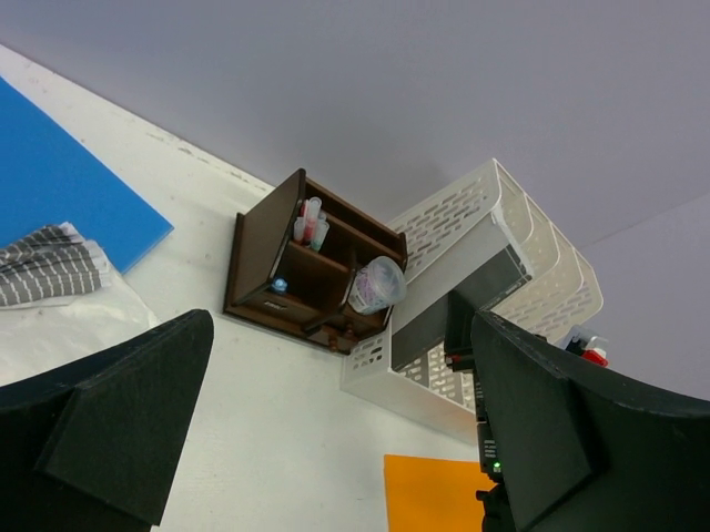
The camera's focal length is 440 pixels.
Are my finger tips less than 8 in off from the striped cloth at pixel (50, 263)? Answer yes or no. No.
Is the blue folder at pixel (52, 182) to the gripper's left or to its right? left
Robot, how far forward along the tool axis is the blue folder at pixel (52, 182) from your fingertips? 0.243 m from the fingertips.
